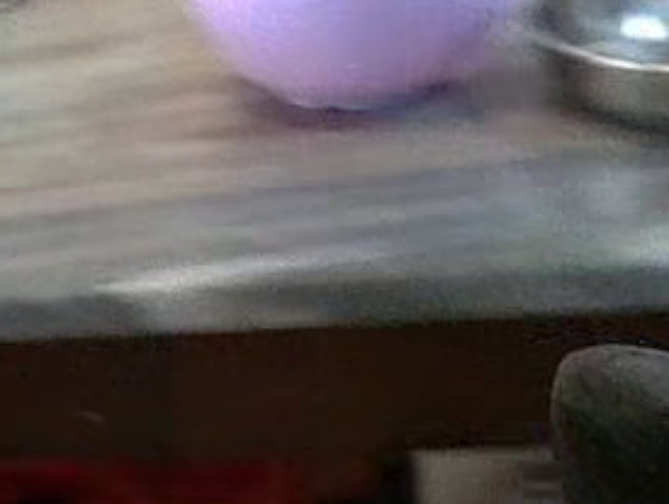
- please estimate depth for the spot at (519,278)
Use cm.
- It's about 29.4 cm away.
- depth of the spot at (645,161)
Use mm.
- The camera is 346 mm from the spot at (645,161).
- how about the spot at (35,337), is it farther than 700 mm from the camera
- No
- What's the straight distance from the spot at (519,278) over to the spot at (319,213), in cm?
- The distance is about 7.2 cm.
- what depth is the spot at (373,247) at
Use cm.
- Its depth is about 31.0 cm.
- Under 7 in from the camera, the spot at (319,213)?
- No
